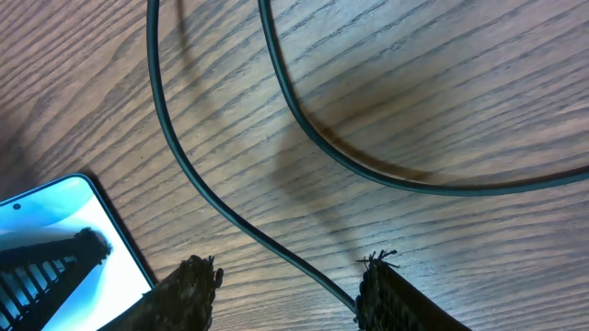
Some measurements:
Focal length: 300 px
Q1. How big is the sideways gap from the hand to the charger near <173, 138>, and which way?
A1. 5.5 cm to the left

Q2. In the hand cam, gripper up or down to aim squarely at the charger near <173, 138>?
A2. up

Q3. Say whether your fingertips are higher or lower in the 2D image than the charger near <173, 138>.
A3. lower

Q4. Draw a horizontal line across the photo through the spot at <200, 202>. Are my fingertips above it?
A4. no

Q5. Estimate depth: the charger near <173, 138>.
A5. 13.8 cm

